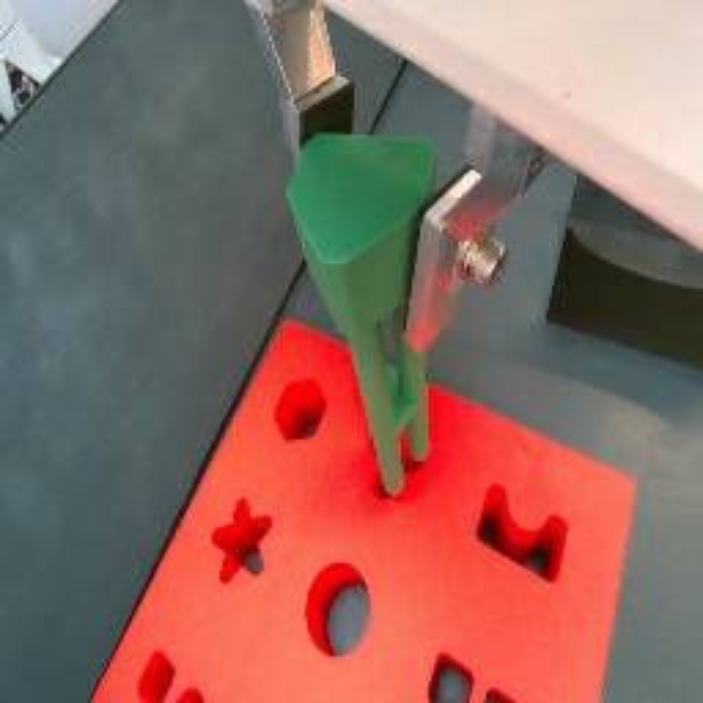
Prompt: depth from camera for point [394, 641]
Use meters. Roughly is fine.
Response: Roughly 0.22 m from the viewpoint.

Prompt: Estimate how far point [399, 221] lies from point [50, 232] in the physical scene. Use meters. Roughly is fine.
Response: I get 0.28 m.

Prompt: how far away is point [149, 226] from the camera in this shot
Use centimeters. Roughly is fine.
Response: About 33 cm.

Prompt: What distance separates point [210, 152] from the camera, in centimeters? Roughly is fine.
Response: Estimated at 36 cm.

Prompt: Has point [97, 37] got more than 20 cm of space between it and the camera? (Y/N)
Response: Y

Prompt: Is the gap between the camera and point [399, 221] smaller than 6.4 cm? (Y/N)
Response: N

